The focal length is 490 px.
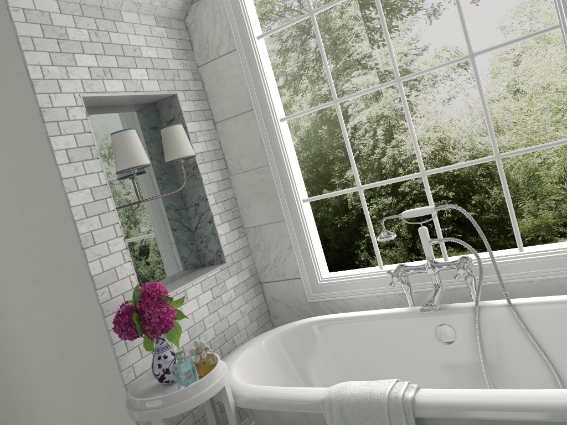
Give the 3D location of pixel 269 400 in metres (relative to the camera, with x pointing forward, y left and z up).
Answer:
(2.02, 0.06, -0.86)

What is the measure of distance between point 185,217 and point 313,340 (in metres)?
1.10

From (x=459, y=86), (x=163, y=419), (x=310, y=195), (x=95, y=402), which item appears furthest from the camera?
(x=310, y=195)

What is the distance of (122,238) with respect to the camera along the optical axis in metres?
2.45

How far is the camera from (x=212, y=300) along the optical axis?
2902mm

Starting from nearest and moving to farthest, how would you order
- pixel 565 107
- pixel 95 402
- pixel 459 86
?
pixel 95 402 → pixel 565 107 → pixel 459 86

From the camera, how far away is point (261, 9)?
862cm

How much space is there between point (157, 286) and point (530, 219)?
6.43 meters

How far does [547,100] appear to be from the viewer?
264 inches

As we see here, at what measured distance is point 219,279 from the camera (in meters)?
2.99

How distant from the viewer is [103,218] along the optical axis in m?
2.38

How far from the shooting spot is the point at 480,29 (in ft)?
22.8

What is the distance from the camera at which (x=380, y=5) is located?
8.54 feet

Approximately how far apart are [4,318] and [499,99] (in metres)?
6.62

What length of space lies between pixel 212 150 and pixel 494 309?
6.19 ft

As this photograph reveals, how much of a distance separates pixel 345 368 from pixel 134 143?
1.66m

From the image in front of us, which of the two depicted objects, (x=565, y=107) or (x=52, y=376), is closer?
(x=52, y=376)

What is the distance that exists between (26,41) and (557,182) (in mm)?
6815

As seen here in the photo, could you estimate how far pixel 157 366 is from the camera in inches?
83.5

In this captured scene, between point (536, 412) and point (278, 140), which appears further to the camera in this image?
point (278, 140)

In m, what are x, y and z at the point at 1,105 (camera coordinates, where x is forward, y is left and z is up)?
(2.36, 1.36, 0.41)

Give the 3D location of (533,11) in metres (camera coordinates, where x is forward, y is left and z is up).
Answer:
(6.60, -3.36, 2.42)

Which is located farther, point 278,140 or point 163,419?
point 278,140
